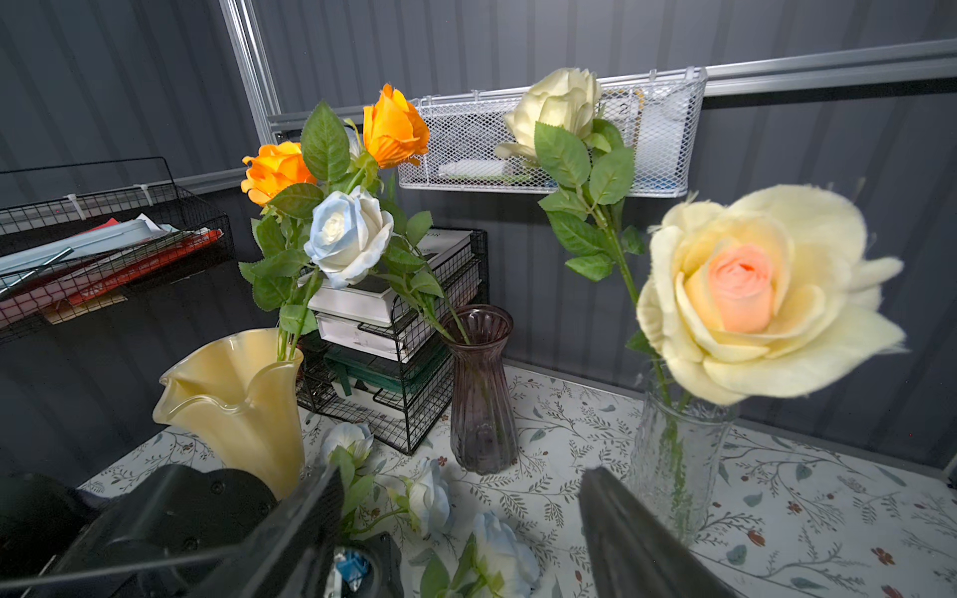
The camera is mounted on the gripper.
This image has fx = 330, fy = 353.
Prompt: If someone denied that the blue-white rose at x=350, y=231 is nearer the camera than the purple vase, would they be right or wrong?
Response: Wrong.

Prompt: With the picture turned half a revolution, where would the gripper lie relative to the blue-white rose at x=350, y=231, right or left?
Response: Left.

Prompt: If a scanner read this picture from top to bottom, which of the purple vase or the blue-white rose at x=350, y=231 would get scanned last?
Response: The purple vase.

Prompt: If the gripper swept sideways toward the blue-white rose at x=350, y=231, which of its sides, right or left, would the gripper reach last, as seen from the camera?
Response: Left.

